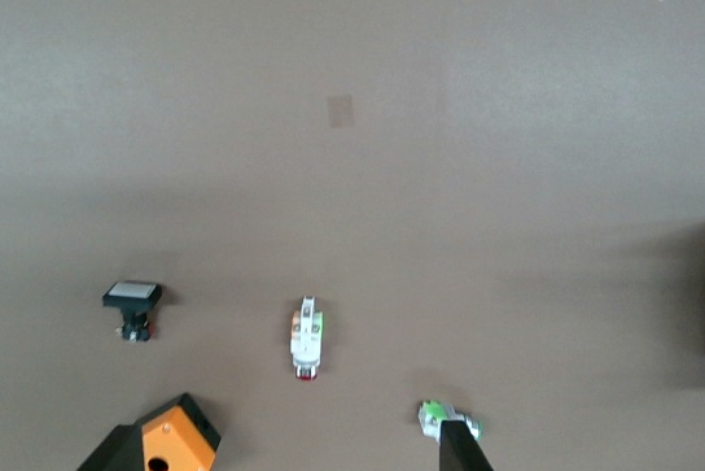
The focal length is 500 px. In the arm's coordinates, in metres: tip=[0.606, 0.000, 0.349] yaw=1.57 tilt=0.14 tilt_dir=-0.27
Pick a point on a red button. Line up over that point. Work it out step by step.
Red button: at (306, 378)
Going straight down, the gripper lands at: (329, 227)
Error right in the picture ≈ -0.025 m
Error up in the picture ≈ -0.150 m
Picture right, in the arm's axes = (cos(yaw), sin(yaw)) = (cos(1.57), sin(1.57)) = (0.001, 1.000)
Picture up, in the arm's axes = (-sin(yaw), cos(yaw)) = (-1.000, 0.001)
Move = error right × picture right + error up × picture up = -0.025 × (0.001, 1.000) + (-0.150) × (-1.000, 0.001) = (0.150, -0.025) m
Target = tip + move = (0.606, 0.000) + (0.150, -0.025) = (0.756, -0.025) m
Distance to move = √(0.150² + (-0.025)²) = 0.152 m
Lined up to begin with (within 0.02 m)? 0.152 ≥ 0.02, so no
